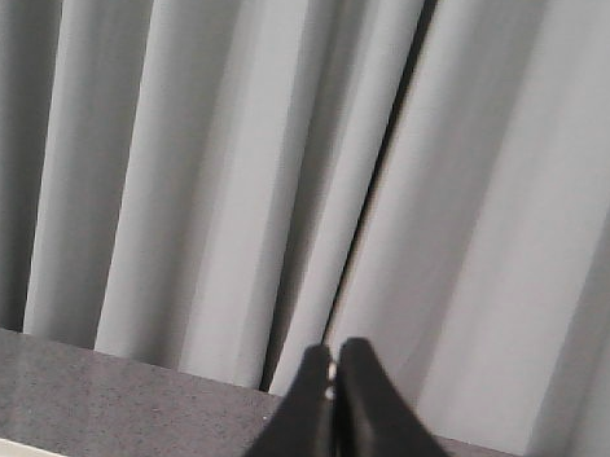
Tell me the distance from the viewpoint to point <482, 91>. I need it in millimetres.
It's roughly 642 mm from the lens.
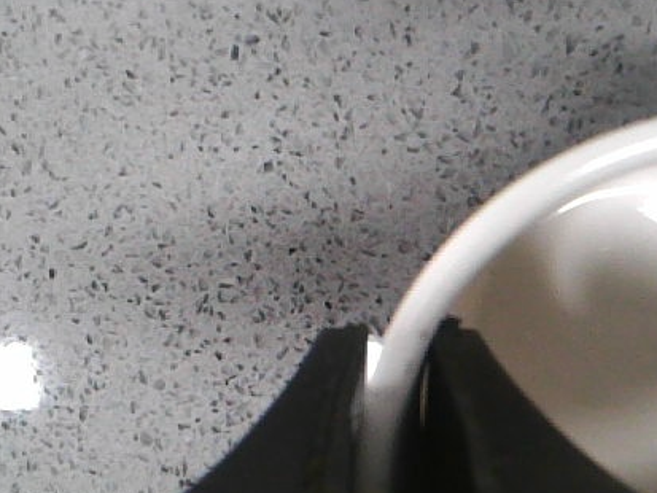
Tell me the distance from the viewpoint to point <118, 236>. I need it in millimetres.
It's roughly 202 mm from the lens.
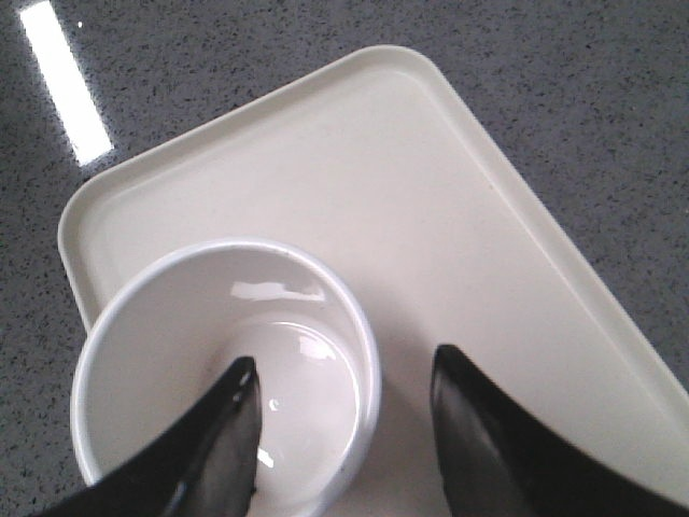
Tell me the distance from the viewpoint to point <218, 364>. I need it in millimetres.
It's roughly 254 mm from the lens.
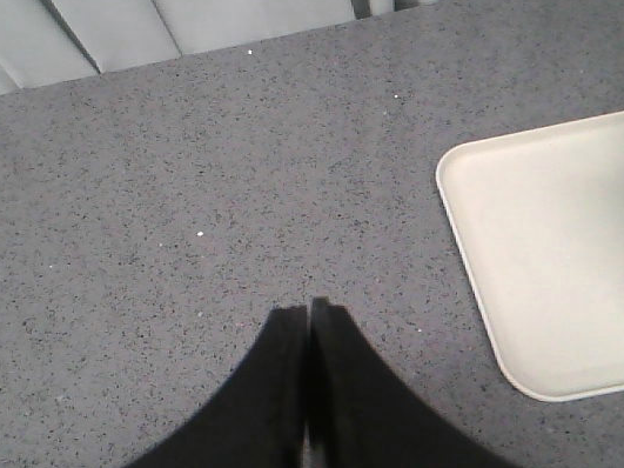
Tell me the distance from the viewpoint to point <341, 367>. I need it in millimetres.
It's roughly 92 mm from the lens.
